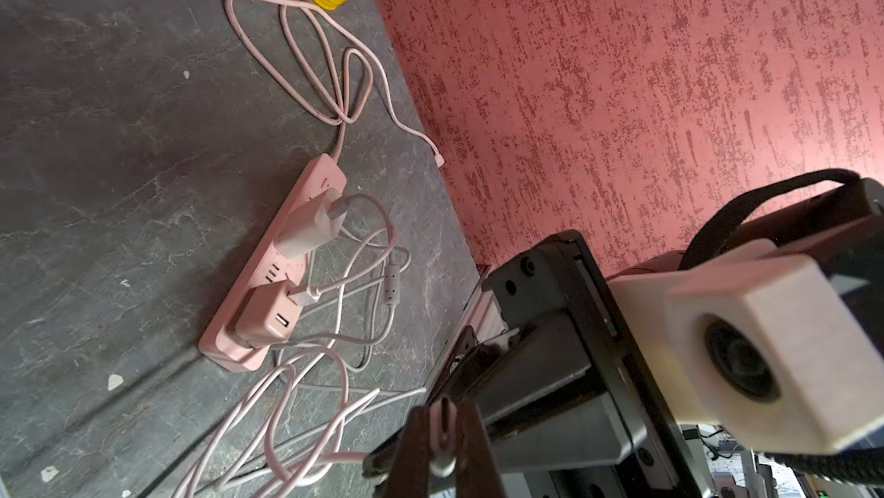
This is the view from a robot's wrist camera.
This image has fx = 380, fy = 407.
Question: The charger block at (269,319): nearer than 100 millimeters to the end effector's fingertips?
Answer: no

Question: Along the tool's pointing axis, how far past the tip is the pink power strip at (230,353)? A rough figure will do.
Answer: 0.15 meters

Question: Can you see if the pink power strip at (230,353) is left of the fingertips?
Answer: yes

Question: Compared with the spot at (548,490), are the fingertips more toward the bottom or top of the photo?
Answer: top

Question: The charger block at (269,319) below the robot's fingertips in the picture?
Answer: no

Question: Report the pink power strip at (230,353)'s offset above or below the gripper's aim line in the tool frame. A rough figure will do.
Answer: 0.14 meters down

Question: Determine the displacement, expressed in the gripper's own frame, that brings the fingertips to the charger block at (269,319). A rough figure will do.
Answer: 0.12 meters left; 0.10 meters down; 0.15 meters forward

